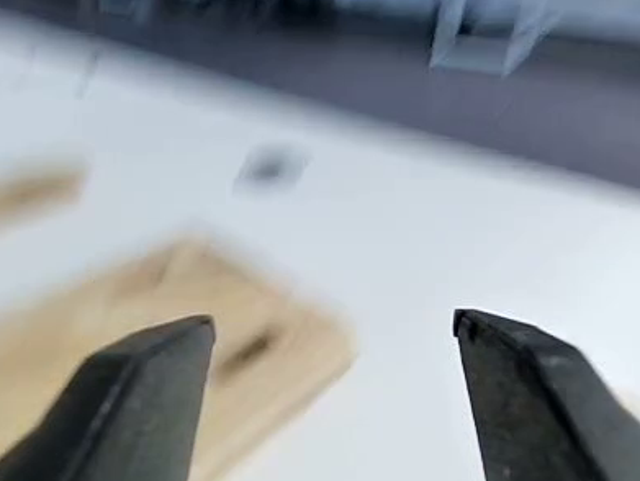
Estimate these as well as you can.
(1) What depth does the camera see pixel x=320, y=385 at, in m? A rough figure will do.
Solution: ~0.25 m
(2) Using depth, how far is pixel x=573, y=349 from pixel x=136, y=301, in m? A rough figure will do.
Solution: ~0.27 m
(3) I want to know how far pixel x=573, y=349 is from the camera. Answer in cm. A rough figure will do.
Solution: ~7 cm
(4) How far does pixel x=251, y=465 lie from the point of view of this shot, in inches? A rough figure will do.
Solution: ~8 in
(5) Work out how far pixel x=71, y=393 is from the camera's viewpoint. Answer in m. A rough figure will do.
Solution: ~0.07 m
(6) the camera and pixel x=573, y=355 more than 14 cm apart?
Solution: No
